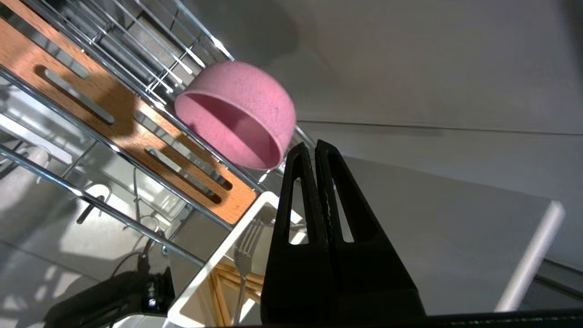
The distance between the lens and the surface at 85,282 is 801 millimeters.
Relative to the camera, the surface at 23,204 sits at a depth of 752 millimeters.
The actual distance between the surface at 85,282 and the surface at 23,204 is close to 256 millimeters.
